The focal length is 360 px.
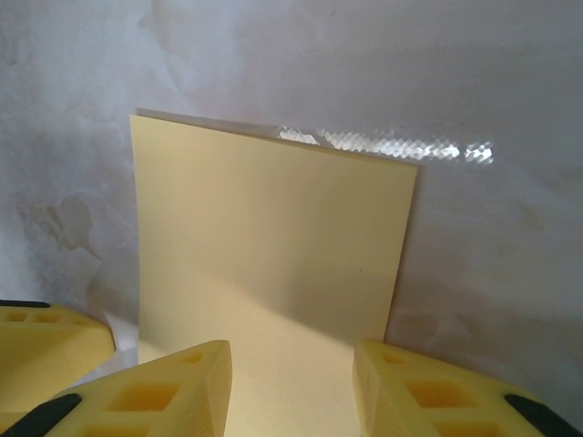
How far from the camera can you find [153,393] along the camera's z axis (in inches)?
2.79

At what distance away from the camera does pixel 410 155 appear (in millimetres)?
76

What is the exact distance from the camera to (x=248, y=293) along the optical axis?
0.363 feet

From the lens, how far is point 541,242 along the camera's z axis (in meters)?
0.067

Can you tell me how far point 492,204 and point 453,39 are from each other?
0.106ft

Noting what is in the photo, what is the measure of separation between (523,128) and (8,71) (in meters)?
0.202

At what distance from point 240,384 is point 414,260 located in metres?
0.078

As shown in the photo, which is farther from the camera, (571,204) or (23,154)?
(23,154)

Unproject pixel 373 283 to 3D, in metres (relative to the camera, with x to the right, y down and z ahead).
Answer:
(0.020, 0.015, 0.087)

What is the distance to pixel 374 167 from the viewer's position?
0.263ft

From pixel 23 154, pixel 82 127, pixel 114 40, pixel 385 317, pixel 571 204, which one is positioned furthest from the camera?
pixel 23 154

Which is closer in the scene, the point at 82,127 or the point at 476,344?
the point at 476,344

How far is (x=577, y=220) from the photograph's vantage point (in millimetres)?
63

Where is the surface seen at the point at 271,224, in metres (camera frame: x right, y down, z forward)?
(-0.006, 0.001, 0.099)

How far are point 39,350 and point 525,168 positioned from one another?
0.177 meters

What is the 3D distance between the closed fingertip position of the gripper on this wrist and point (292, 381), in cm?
2.0

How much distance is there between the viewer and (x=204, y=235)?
0.378 ft

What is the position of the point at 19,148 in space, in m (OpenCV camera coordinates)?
(-0.133, -0.036, 0.173)

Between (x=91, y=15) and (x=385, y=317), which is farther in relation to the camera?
(x=91, y=15)

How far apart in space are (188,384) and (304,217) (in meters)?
0.047

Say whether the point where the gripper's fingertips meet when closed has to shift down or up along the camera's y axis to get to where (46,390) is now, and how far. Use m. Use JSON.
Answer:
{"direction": "down", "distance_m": 0.035}

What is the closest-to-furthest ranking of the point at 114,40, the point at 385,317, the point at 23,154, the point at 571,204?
1. the point at 571,204
2. the point at 385,317
3. the point at 114,40
4. the point at 23,154

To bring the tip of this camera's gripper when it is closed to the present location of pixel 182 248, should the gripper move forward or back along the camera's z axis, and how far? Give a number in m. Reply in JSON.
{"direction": "forward", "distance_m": 0.029}

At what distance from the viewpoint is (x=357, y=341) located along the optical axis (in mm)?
93

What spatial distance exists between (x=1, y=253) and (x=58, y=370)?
0.114 metres

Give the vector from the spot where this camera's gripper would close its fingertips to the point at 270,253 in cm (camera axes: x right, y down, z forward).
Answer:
(-0.7, -2.6, 0.9)

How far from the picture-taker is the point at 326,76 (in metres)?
0.081
